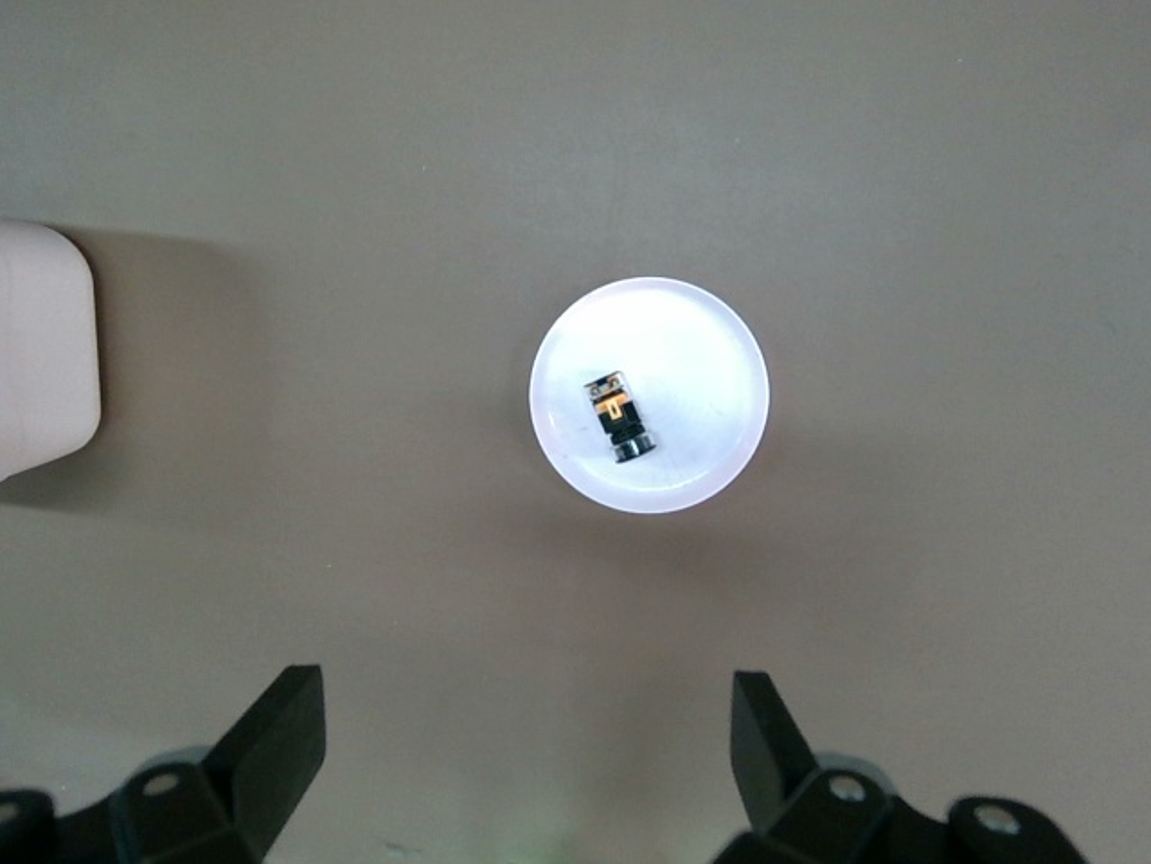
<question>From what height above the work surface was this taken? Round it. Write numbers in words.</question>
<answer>fifty-six centimetres</answer>
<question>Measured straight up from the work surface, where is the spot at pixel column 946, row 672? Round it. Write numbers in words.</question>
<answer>zero centimetres</answer>
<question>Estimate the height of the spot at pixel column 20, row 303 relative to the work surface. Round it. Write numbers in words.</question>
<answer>ten centimetres</answer>
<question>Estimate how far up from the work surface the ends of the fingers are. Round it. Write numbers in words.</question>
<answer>forty-one centimetres</answer>
